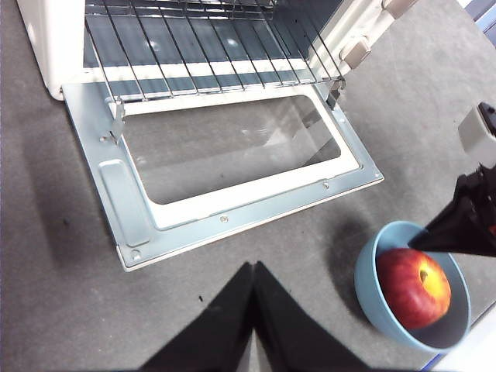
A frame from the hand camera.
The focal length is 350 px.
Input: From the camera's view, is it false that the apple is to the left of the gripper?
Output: Yes
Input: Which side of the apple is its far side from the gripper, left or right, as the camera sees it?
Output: Right
